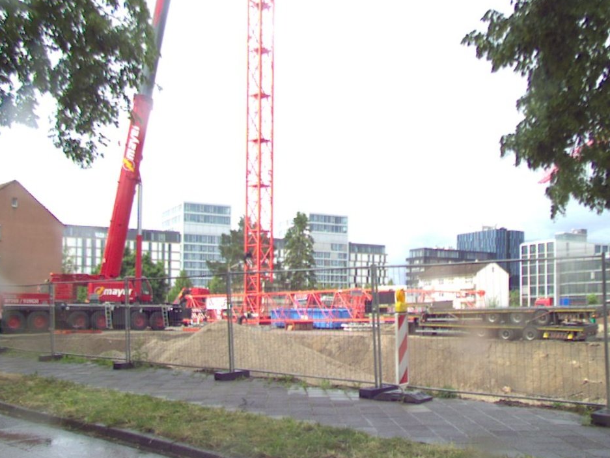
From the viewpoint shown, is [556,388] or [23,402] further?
[556,388]

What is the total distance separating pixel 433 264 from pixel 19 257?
57990mm

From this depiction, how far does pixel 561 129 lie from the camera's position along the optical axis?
6071 mm

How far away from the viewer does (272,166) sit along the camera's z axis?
219ft

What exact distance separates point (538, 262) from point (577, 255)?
19.5 inches

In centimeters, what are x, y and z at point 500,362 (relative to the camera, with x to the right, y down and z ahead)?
(1003, 666, 3273)

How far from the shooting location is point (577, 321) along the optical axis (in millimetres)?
32704

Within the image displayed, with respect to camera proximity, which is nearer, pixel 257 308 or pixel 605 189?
pixel 605 189

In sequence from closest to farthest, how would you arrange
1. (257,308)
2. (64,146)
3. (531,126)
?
(531,126), (64,146), (257,308)

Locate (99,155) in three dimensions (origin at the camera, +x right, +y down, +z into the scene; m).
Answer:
(-5.03, -1.73, 16.21)

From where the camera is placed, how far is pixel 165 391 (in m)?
10.5

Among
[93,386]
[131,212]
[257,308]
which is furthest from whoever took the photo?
[257,308]

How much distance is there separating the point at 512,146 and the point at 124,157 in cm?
4537

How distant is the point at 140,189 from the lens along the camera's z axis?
161 ft

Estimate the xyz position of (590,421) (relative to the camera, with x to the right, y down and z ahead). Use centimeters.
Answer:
(1063, 698, 2363)

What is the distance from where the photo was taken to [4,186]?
60.6m

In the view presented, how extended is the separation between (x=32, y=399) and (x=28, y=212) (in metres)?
55.9

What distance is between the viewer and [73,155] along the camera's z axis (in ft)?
52.7

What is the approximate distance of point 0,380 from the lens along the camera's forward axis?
38.5 ft

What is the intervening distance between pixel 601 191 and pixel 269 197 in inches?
2374

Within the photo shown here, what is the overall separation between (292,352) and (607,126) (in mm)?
25684

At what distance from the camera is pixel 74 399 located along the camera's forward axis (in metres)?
9.60

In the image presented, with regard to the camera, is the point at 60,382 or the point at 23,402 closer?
the point at 23,402
